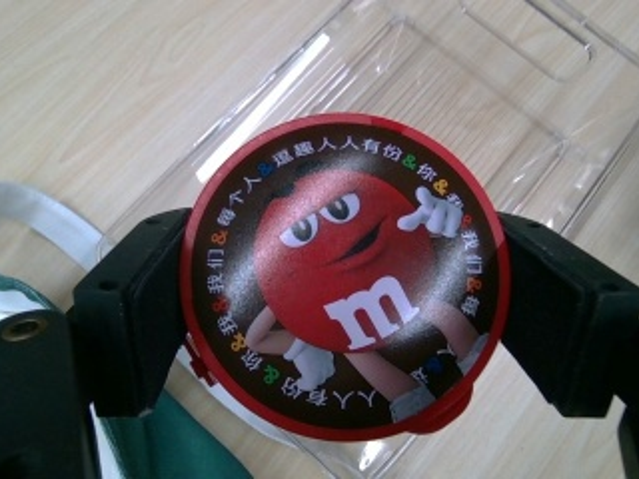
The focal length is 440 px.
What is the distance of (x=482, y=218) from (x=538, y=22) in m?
0.32

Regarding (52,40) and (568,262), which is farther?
(52,40)

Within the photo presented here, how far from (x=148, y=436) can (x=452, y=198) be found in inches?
7.94

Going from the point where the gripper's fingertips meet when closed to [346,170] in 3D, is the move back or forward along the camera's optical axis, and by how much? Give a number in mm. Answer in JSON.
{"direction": "back", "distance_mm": 29}

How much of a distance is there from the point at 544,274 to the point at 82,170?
0.28m

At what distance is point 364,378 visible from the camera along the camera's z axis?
8.1 centimetres

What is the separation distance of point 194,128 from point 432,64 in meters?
0.17

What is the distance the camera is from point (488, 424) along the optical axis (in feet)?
0.87

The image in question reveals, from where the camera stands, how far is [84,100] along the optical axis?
0.29 metres

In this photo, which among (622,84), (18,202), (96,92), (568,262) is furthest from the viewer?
(622,84)

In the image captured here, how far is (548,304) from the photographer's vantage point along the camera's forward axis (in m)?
0.08

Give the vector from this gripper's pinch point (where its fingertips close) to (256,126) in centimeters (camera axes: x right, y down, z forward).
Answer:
(-4.9, -8.3, 17.7)

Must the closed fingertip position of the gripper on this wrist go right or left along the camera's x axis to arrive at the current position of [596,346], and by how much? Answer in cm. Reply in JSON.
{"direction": "right", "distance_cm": 3.8}

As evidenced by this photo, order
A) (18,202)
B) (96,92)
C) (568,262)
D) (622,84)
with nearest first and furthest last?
(568,262)
(18,202)
(96,92)
(622,84)

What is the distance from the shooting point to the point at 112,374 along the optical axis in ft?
0.23

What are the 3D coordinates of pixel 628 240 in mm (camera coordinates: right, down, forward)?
(207, 1, 294)

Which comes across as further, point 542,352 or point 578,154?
point 578,154

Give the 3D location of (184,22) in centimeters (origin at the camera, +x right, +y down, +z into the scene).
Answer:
(-9.6, -15.3, 30.3)

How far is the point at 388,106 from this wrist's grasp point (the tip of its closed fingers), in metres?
0.22

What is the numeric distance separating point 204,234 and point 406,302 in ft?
0.14

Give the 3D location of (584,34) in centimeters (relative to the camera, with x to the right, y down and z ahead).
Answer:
(19.7, -15.3, 32.6)

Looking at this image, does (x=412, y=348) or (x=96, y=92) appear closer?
(x=412, y=348)

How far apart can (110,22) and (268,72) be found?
0.12 meters

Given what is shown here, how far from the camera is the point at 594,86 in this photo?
0.32 m

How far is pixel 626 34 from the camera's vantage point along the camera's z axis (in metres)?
0.33

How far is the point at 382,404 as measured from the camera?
0.08 metres

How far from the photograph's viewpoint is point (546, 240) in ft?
0.29
